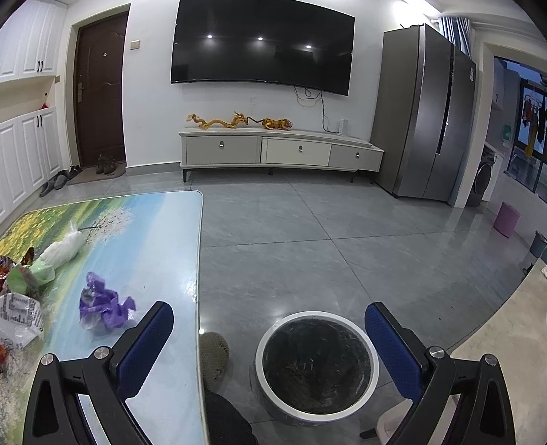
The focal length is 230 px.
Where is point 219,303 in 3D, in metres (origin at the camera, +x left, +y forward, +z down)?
(0.198, 0.785, 0.296)

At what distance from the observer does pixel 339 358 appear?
1.529 ft

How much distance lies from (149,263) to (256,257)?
77.2cm

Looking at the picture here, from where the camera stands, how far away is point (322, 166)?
1.97m

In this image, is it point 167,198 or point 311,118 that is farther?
point 311,118

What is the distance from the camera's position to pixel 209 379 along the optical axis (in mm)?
475

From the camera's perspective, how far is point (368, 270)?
3.392ft

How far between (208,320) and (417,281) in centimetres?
100.3

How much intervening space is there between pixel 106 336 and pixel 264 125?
1.91m

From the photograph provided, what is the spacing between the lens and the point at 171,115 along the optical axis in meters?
1.69

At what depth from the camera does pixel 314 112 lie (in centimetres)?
196.0

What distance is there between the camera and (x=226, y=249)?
1.07m

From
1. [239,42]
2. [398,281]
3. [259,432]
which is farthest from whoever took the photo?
[239,42]

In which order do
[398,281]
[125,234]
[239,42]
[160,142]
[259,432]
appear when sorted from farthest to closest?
[160,142] > [239,42] > [398,281] > [259,432] > [125,234]

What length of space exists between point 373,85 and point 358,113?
0.37m

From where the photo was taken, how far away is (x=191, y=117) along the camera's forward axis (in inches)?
64.13

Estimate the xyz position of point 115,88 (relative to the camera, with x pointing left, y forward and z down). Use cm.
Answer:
(178.3, 180.5, -158.4)

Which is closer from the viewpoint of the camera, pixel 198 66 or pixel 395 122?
pixel 198 66

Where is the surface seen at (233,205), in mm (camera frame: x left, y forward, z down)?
(259, 1466, -114)

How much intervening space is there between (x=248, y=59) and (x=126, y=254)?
187.1 centimetres

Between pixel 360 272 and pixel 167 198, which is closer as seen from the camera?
pixel 167 198

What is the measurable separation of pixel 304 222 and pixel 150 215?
3.452ft

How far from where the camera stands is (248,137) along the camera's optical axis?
5.566 ft
